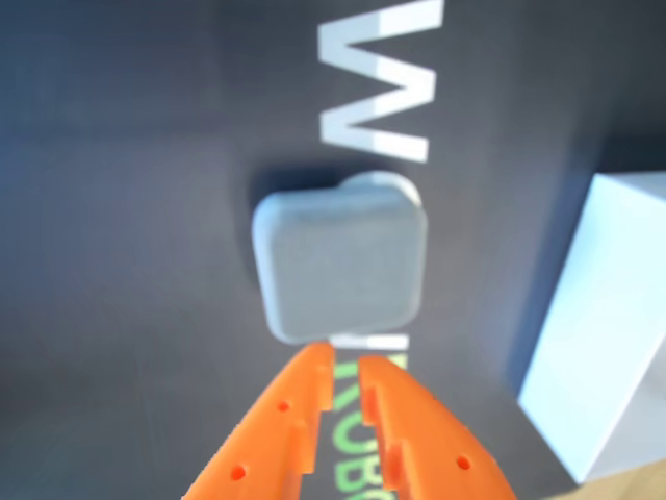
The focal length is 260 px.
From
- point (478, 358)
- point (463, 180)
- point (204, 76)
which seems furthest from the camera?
point (478, 358)

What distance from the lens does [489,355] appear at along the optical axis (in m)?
0.178

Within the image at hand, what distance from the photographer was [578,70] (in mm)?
106

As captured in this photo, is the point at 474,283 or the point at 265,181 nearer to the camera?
the point at 265,181

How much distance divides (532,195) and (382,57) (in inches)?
3.97

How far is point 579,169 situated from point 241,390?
22.3cm

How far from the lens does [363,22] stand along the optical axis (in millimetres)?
91

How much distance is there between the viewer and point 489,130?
0.113 m

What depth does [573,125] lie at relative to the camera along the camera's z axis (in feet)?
0.385

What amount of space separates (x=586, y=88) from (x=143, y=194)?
19.6cm

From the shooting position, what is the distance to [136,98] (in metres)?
0.092

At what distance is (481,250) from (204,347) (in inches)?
6.36

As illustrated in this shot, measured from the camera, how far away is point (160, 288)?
4.88 inches

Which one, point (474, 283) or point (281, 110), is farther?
point (474, 283)

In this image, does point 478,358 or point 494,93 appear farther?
point 478,358

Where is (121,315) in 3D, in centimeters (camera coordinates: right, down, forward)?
(-10.1, 3.2, 12.7)

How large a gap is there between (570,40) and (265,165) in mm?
135

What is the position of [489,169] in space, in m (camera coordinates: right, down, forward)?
(0.078, -0.038, 0.121)

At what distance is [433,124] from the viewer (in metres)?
0.109

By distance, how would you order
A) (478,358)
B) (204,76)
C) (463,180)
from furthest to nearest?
(478,358), (463,180), (204,76)

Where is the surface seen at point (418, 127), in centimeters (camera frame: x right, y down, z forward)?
(4.0, -5.2, 10.9)

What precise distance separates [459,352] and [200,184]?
183 millimetres

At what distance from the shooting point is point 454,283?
5.79 inches
